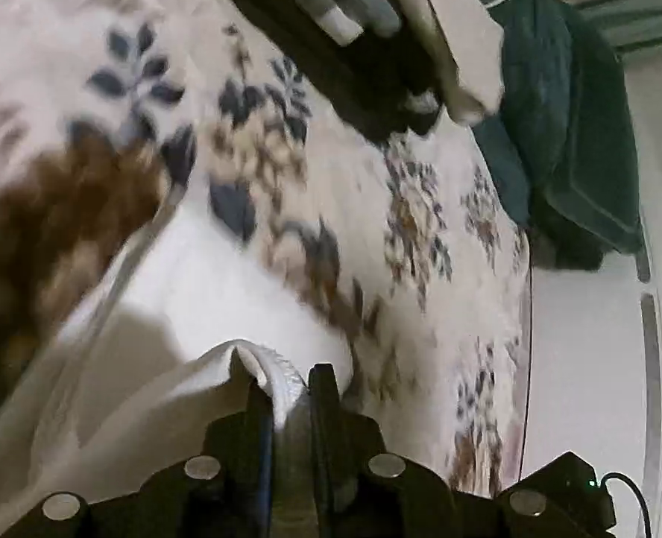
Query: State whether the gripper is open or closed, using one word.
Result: closed
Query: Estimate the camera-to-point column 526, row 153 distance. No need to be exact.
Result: 79 cm
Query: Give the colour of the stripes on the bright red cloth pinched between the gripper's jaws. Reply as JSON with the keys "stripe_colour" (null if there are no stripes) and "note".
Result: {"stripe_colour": null, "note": "The cloth between the jaws is plain white, not bright red, and no stripes are visible on it."}
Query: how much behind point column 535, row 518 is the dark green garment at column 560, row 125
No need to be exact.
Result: 70 cm
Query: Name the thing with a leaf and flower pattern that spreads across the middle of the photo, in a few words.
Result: floral-patterned fabric covering
